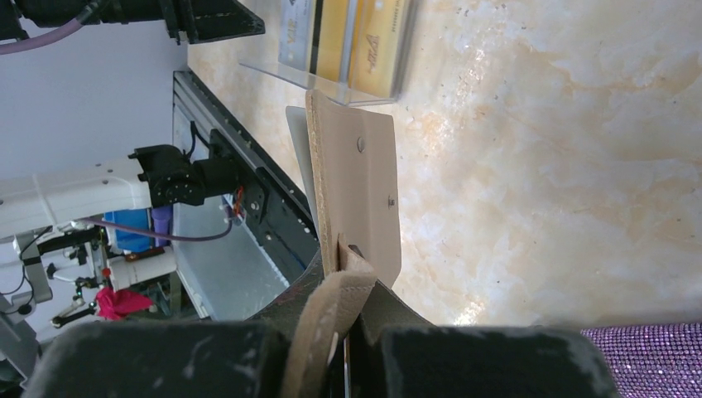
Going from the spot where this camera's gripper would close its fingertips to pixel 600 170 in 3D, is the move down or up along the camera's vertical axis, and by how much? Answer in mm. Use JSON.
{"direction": "up", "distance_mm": 40}

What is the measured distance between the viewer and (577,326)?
0.828 ft

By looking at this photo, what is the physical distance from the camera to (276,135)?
1.644 feet

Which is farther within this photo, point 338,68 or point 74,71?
point 74,71

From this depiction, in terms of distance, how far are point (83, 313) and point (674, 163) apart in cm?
317.4

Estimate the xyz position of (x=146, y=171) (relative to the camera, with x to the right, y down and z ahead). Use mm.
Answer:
(-285, -42, 493)

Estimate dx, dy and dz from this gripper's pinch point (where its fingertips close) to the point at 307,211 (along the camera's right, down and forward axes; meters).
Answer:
(-0.059, -0.006, 0.364)

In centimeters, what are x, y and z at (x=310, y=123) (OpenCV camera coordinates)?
(-1.3, -2.4, 11.1)

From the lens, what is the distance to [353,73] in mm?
352

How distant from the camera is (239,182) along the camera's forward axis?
59.1cm

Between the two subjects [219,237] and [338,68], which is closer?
[338,68]

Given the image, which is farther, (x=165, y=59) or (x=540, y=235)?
(x=165, y=59)

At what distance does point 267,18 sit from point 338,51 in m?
0.154

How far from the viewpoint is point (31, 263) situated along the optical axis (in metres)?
0.764

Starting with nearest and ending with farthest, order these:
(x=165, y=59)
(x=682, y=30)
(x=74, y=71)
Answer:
1. (x=682, y=30)
2. (x=74, y=71)
3. (x=165, y=59)

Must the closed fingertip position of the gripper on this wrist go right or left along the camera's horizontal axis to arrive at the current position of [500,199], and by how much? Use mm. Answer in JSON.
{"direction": "right", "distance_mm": 119}

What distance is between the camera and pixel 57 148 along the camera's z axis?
691 millimetres

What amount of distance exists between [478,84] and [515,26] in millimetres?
45

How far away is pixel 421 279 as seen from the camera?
35.4cm

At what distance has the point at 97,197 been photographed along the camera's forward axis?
1.503 ft

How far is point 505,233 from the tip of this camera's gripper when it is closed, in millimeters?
180

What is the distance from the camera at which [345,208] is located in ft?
0.428

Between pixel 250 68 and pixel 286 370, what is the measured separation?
52.5 centimetres

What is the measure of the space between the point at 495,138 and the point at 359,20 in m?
0.175

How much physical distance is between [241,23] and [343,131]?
32.2 centimetres

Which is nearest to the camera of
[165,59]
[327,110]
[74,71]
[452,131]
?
[327,110]

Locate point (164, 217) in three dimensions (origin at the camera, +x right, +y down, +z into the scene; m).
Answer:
(-0.491, 0.042, 0.935)
